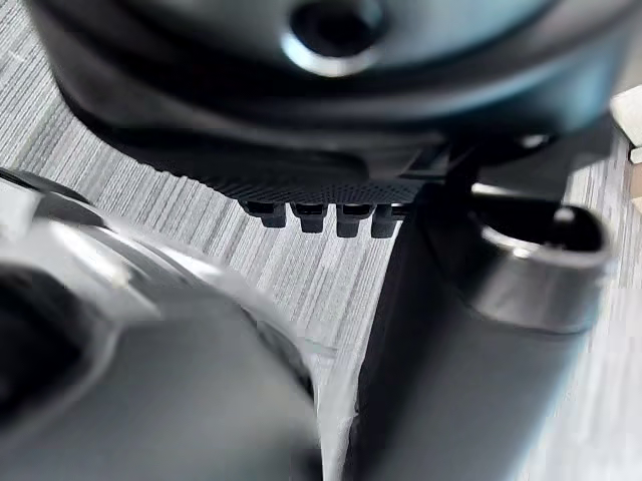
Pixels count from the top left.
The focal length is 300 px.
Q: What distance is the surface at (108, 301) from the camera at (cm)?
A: ~16.0 cm
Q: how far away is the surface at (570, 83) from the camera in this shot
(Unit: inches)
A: ~1.6 in
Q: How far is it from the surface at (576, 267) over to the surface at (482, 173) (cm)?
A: ~1.8 cm
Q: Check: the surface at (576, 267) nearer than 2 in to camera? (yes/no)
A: Yes
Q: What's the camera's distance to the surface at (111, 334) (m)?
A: ~0.126 m
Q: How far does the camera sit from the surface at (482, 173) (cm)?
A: ~4.6 cm
